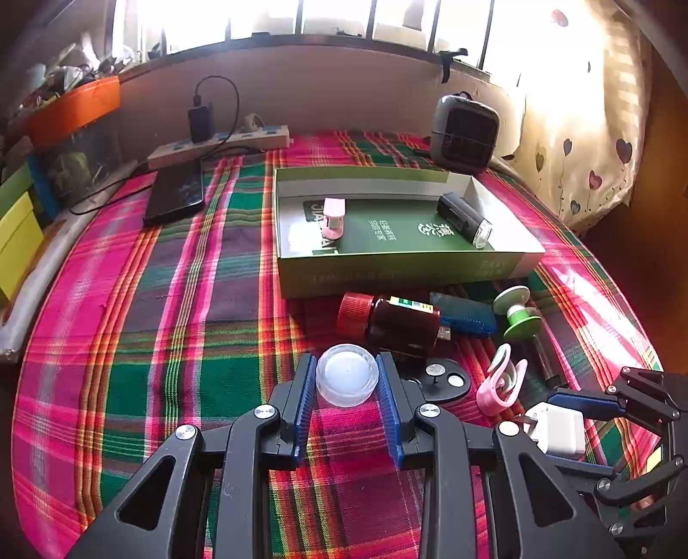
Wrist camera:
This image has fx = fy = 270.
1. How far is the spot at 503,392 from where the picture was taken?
0.130 m.
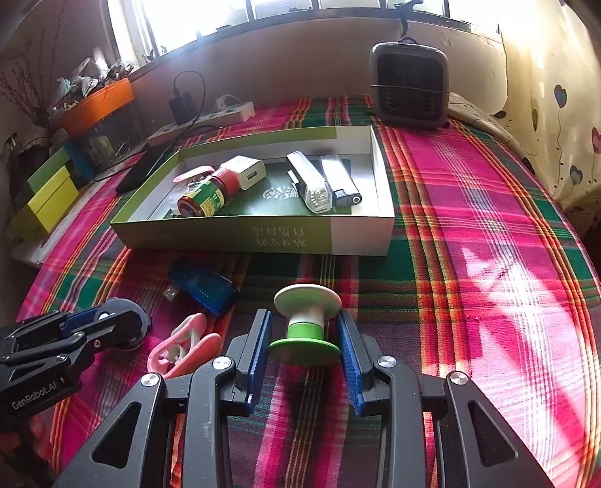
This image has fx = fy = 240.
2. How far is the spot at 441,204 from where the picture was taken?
0.183 m.
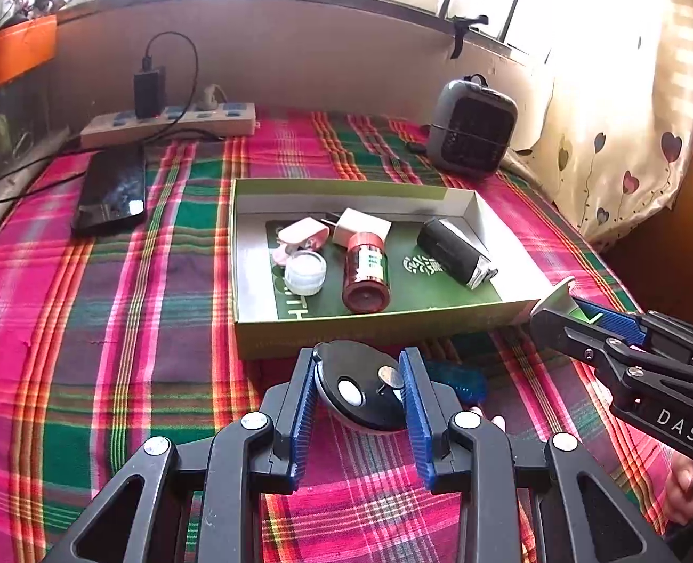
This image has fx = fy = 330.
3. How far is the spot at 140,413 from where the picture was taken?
0.142 m.
